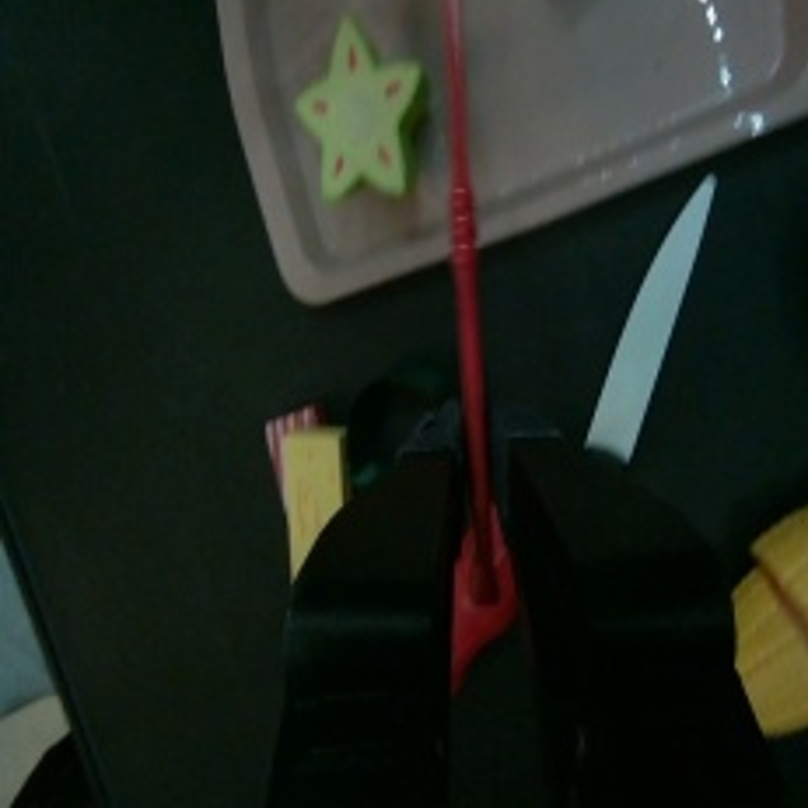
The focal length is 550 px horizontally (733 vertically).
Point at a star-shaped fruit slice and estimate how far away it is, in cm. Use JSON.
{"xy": [362, 117], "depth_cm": 21.6}
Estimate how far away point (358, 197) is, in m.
0.24
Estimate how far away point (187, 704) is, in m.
0.29
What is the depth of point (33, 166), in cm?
30.1
